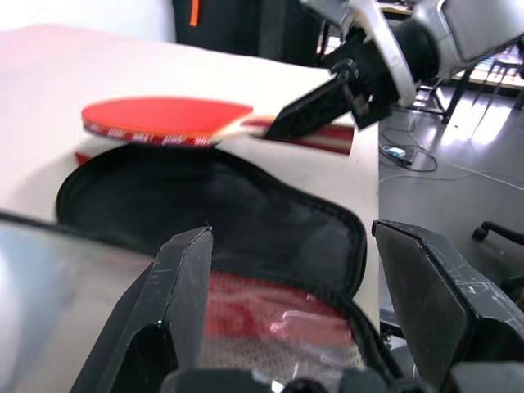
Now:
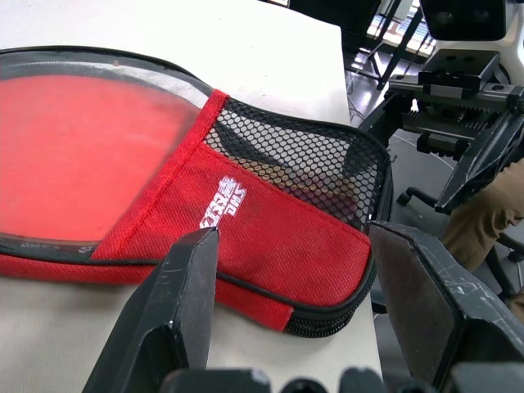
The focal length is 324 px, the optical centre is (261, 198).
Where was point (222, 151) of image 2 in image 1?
moved
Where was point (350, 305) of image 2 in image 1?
[351, 287]
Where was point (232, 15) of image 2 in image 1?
[281, 80]
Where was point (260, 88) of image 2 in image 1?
hidden
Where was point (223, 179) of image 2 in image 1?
moved
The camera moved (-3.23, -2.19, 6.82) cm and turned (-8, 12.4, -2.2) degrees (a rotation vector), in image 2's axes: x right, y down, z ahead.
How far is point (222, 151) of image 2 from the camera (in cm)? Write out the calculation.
Match in image 1: it moved, so can't triangulate
Depth ≈ 19.5 cm
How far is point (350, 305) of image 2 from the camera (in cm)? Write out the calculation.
Match in image 1: (351, 287)
Lens distortion: small
Without the rotation = (351, 287) rotated by (8, -12.4, 2.2) degrees = (275, 239)
Parallax in x = 275 − 350 = -75 px
Pixels from centre = 275 − 261 = 14 px
Depth = (focal length × move right − pixels from centre × move ahead) ÷ parallax = (324 × (-3.23) − 14 × 6.82) ÷ (-75) = (-1046.52 − 95.48) ÷ (-75) = -1142 ÷ (-75) = 15.2 cm
